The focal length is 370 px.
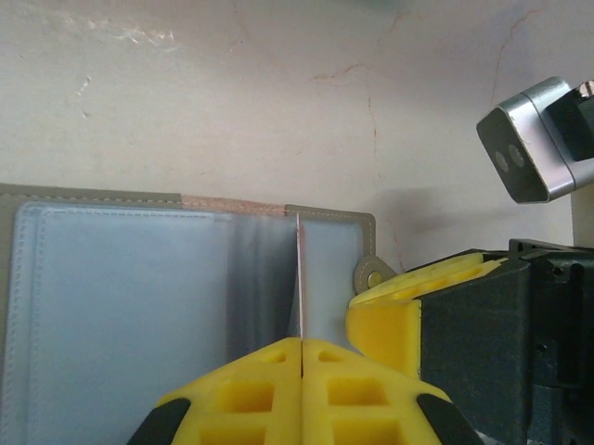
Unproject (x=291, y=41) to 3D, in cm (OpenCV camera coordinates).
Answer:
(-0.3, -8.1, 16.3)

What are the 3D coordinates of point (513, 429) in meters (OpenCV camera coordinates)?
(0.069, 0.067, 0.116)

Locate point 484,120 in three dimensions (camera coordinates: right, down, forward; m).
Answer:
(0.076, -0.041, 0.147)

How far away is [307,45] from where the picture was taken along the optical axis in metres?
0.168

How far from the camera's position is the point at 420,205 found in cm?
20.9

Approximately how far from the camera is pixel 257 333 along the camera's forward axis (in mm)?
140

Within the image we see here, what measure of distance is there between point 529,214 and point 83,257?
307 millimetres

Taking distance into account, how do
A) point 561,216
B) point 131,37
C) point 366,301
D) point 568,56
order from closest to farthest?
point 131,37, point 366,301, point 561,216, point 568,56

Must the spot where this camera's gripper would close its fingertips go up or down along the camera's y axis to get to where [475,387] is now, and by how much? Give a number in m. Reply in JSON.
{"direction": "down", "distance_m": 0.020}

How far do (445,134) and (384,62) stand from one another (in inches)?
2.45

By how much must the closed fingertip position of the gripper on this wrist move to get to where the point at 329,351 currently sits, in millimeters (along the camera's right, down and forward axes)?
(6, -5, -11)

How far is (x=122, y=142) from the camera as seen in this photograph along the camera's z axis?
121 mm

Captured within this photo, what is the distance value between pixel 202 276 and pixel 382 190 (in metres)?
0.106

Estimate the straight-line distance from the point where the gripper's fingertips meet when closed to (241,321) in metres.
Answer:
0.048

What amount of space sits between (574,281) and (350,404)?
3.58 inches

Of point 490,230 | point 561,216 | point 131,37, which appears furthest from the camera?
point 561,216

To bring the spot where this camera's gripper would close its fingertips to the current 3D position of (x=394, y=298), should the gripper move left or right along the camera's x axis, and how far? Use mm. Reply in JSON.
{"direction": "right", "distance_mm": 37}

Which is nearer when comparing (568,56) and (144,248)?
(144,248)

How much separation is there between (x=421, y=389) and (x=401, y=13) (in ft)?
0.691

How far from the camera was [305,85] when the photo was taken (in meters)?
0.166

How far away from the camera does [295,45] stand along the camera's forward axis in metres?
0.164

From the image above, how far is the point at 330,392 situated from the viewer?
6.9 centimetres

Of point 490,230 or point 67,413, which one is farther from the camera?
point 490,230

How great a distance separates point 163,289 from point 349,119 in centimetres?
11.8

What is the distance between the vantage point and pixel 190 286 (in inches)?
4.96

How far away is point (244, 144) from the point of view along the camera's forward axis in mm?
147
